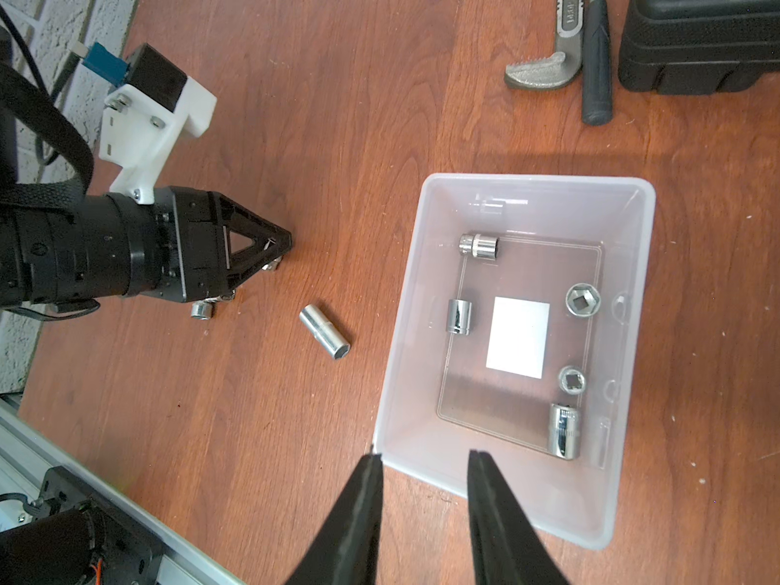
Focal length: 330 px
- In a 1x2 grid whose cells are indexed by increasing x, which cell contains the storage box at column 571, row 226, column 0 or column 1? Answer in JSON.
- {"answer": "column 1"}
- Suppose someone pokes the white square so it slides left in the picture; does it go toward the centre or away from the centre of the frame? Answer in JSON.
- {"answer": "toward the centre"}
